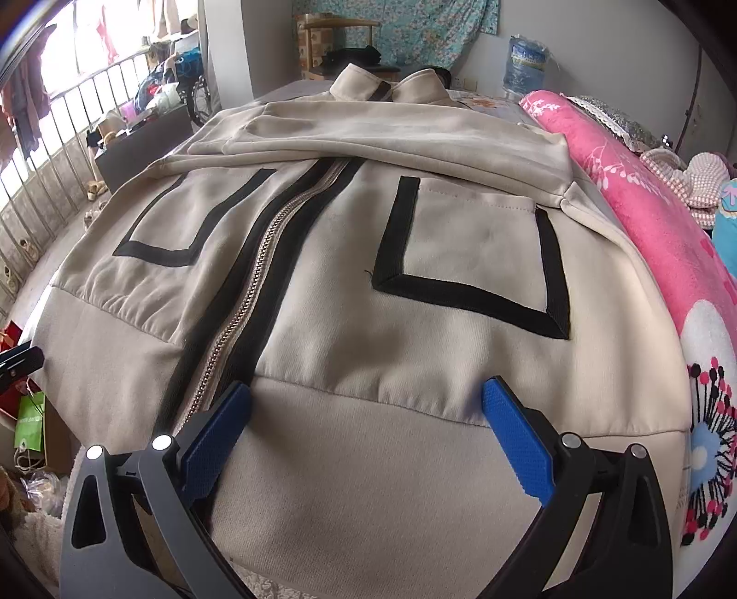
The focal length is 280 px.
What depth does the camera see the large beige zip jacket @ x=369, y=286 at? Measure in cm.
It's about 14.2 cm away.
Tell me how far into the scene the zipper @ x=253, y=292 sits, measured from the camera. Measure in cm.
I'd estimate 13.9 cm.
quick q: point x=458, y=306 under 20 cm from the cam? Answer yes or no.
yes
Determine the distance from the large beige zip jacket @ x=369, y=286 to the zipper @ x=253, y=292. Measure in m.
About 0.060 m, straight-line.
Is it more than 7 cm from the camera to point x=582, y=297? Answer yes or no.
yes
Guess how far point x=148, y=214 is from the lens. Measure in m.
Close to 0.193 m.
